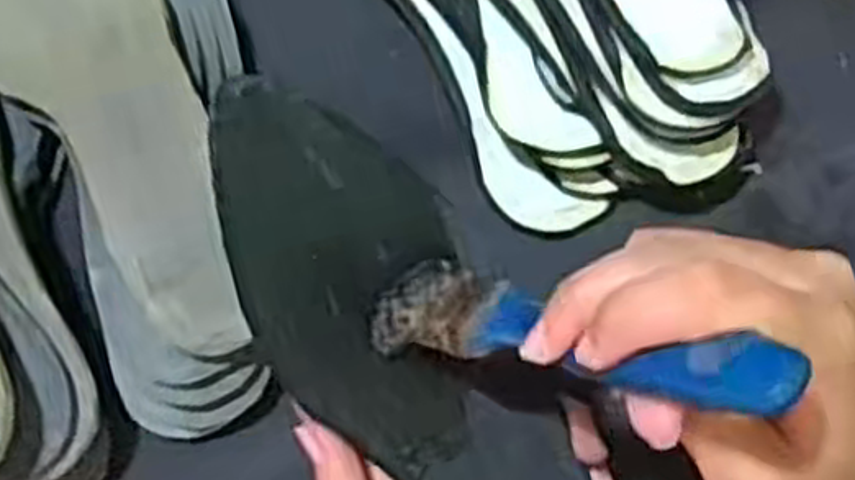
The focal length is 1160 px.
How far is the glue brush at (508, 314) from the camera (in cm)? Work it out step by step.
Edge pixels: (378, 301), (810, 376)
Physical size across the line of sight: about 11.7 cm
Size in the image = sqrt((810 - 378)^2 + (376 - 301)^2) = 438 px
Distance from the camera = focal length * physical size / size in the image = 1160 * 11.7 / 438 = 31.0 cm
